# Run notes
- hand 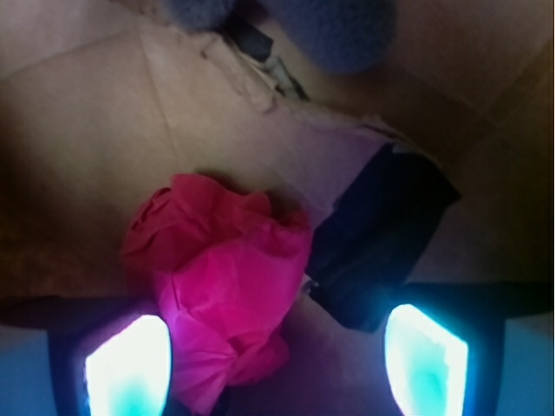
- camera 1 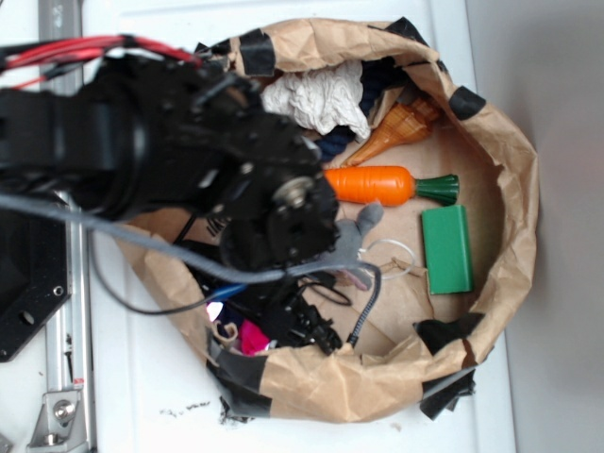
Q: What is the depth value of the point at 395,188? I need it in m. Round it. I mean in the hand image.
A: 0.07 m
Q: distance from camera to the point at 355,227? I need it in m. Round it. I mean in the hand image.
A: 0.08 m
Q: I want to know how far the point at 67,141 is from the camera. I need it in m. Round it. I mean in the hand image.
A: 0.08 m
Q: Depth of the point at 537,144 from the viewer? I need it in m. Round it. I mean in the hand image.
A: 0.06 m
